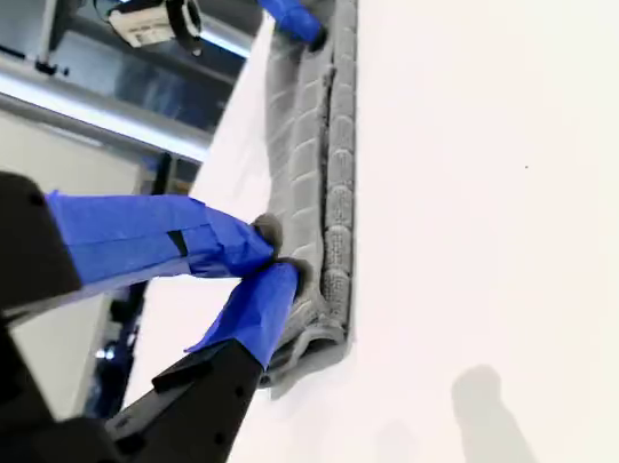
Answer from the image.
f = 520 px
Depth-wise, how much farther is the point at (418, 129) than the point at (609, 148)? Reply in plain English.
That's about 10.1 cm.

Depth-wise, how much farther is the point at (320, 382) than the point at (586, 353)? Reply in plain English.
That's about 12.6 cm.

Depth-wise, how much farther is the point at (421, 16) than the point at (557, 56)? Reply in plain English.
That's about 10.5 cm.

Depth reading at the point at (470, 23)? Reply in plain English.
The depth is 24.0 cm.

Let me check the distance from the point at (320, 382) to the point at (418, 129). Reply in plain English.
Estimated: 13.7 cm.

